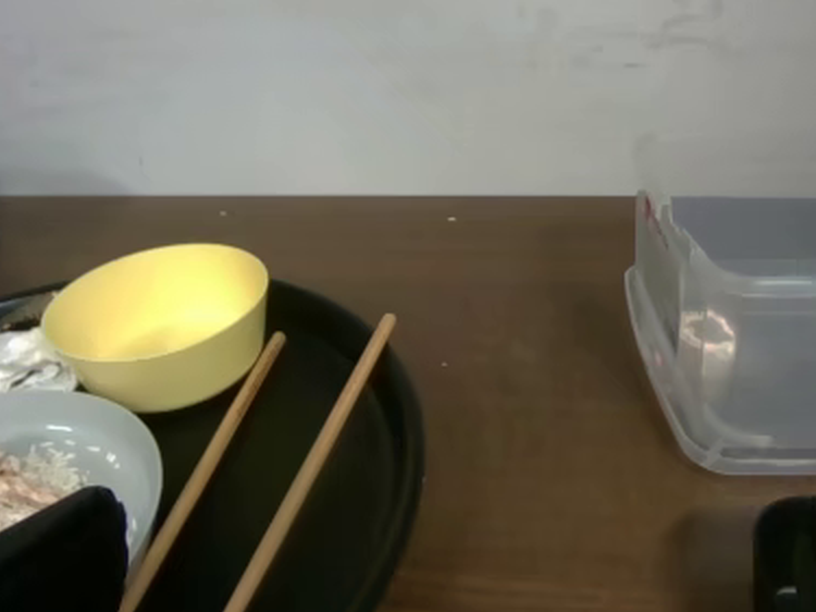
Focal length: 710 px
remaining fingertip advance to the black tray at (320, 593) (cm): 13
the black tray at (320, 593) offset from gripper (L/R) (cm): 5 left
